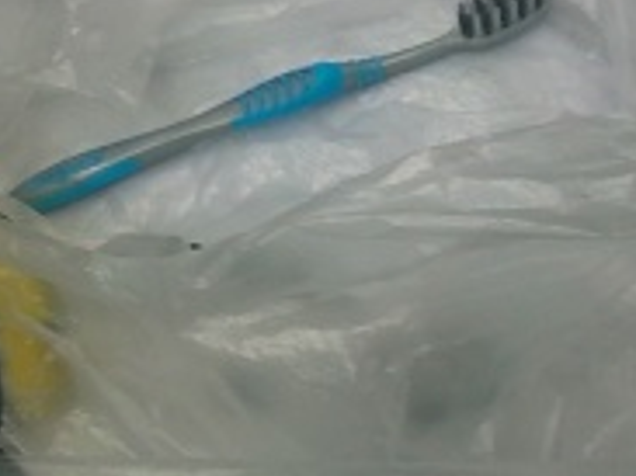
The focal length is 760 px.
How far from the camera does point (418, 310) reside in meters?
0.20

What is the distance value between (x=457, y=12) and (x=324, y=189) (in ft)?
0.23

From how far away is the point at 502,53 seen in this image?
23.4cm

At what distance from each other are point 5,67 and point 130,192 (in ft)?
0.23

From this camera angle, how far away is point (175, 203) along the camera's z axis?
23.5 cm

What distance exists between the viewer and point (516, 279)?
0.20 m

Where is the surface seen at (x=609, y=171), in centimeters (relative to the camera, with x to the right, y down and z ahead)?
(8.1, -1.8, 21.3)

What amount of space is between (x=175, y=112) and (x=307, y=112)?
45mm

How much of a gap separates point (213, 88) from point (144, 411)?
106 mm

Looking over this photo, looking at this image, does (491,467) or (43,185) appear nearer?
(491,467)

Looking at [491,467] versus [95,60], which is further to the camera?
[95,60]

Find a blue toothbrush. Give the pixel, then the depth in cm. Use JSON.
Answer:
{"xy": [283, 102], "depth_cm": 23.4}

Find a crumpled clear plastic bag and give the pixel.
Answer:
(457, 335)

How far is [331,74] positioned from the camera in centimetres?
23.4

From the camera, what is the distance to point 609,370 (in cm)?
19.7

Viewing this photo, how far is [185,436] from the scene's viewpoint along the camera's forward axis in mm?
208

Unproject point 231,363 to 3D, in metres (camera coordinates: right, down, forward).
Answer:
(-0.024, 0.034, 0.206)

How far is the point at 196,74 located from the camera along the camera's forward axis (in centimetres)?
25.1
